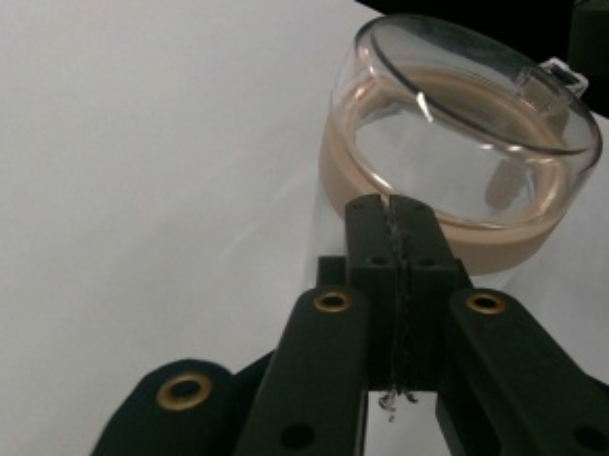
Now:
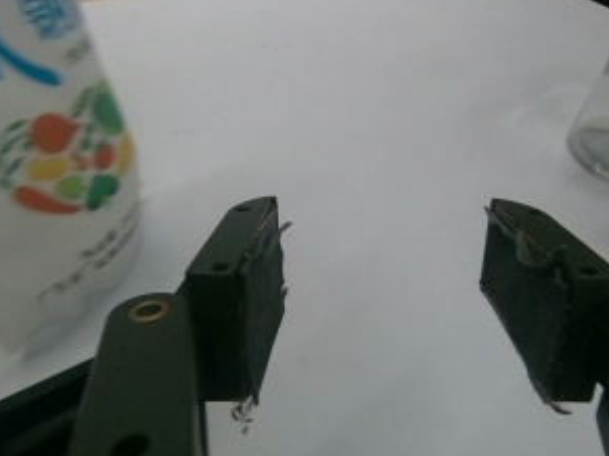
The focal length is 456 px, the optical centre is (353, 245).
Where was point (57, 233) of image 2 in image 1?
out of view
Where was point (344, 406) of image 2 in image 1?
out of view
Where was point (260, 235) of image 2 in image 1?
on the gripper
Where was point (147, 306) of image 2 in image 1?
on the gripper
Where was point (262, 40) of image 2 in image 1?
out of view
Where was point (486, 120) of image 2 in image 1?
[180, 277]
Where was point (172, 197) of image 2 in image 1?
out of view
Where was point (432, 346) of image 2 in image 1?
out of view
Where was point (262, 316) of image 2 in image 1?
on the gripper
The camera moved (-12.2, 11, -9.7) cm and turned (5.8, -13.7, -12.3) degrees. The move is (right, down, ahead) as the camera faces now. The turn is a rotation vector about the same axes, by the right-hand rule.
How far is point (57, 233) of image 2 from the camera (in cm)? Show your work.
Match in image 1: out of view, so can't triangulate
Depth ≈ 15.8 cm
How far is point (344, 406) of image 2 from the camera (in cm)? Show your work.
Match in image 1: out of view, so can't triangulate
Depth ≈ 17.4 cm
